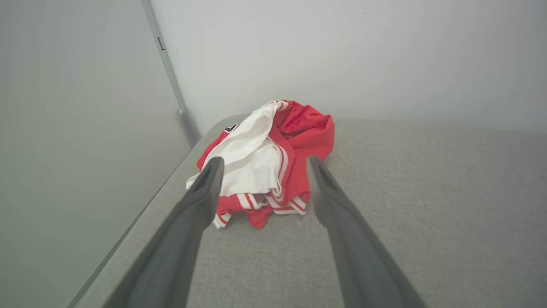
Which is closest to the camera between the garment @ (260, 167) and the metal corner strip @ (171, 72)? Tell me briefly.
It looks like the garment is nearer.
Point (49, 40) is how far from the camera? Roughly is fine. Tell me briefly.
The depth is 358 mm.
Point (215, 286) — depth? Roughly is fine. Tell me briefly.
Close to 198 mm.
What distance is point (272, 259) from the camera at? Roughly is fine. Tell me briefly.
Somewhere near 211 mm.
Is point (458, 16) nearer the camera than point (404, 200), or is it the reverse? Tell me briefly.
Closer: point (404, 200)
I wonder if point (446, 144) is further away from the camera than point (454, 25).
no
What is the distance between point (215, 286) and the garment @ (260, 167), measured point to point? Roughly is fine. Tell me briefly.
The distance is about 124 mm.
